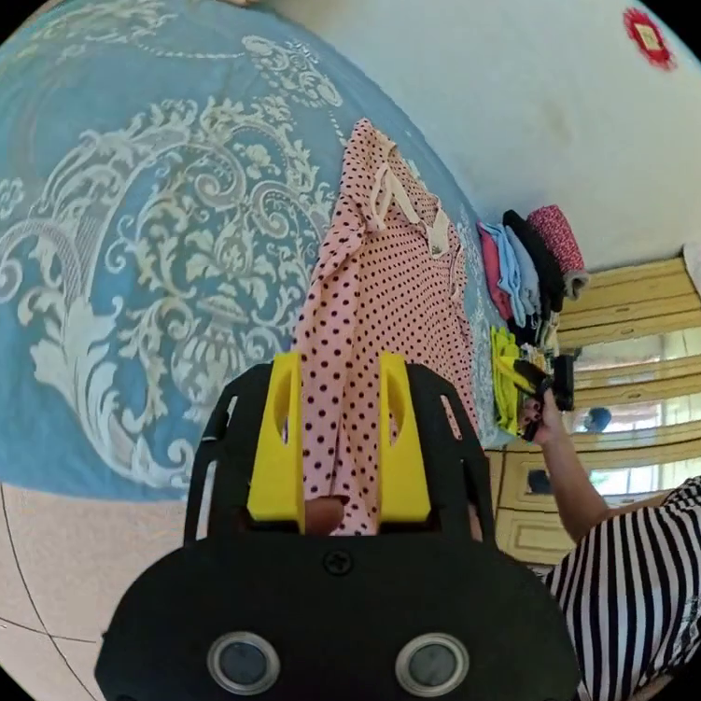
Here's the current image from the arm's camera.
Input: Is the gap between the camera and the spot at pixel (340, 377) smaller than 550 millimetres? Return JSON.
Output: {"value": true}
Input: depth from camera for the spot at pixel (399, 303)
I need it in mm. Return JSON.
Output: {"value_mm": 410}
Input: Depth to the spot at pixel (533, 249), please. I need it in mm. Return JSON.
Output: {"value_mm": 865}
Input: What's nearer the camera in this picture, the spot at pixel (418, 352) or the spot at pixel (494, 150)? Return JSON.
Output: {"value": "spot at pixel (418, 352)"}
Input: In this picture, how far from the camera is the spot at pixel (405, 524), in mm? Return JSON.
Output: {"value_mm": 60}
